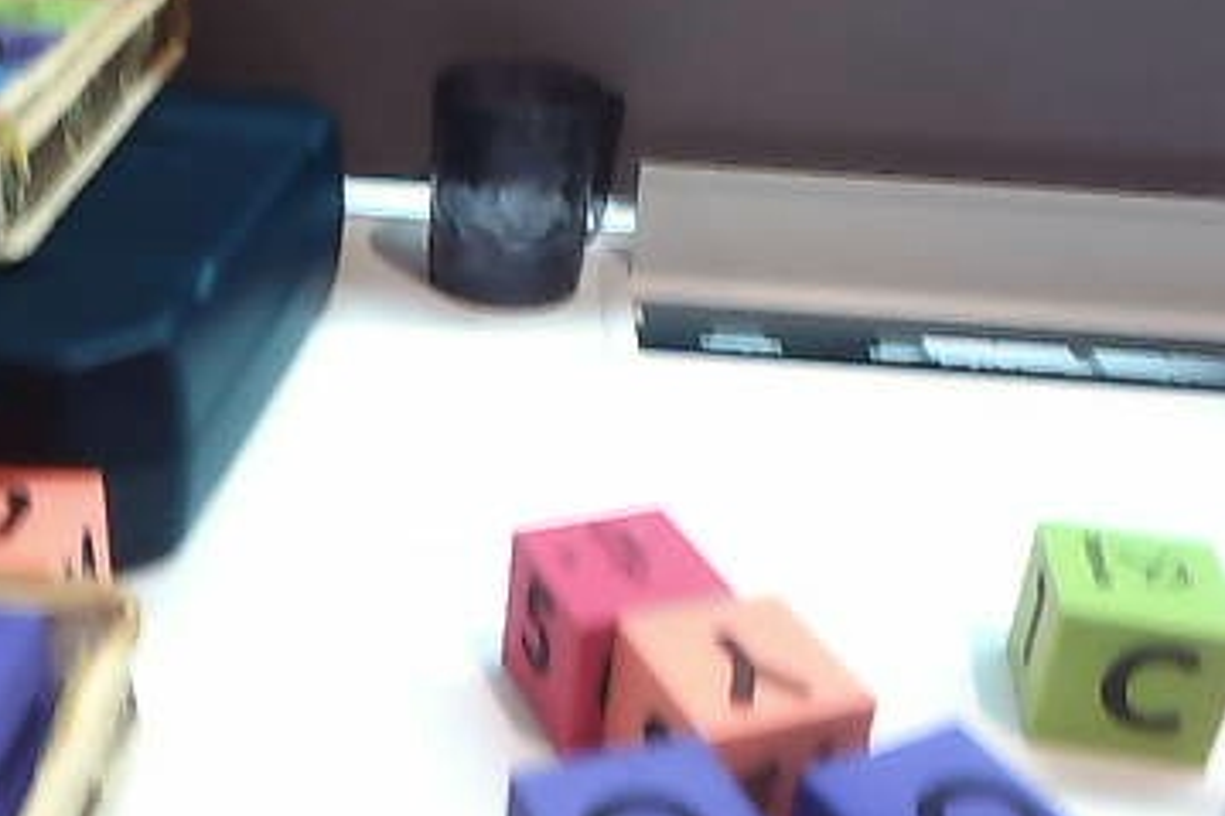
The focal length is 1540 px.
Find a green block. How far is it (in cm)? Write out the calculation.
Location: (1127, 636)
Edges: (1109, 750), (1147, 538)
Span in pixels = √((1147 − 1109)² + (750 − 538)²) = 215 px
Real span ≈ 6.4 cm
Distance = focal length × real span / span in pixels = 1540 × 6.4 / 215 = 45.8 cm
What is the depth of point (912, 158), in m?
0.753
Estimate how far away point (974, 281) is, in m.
0.736
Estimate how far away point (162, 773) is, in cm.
43.1
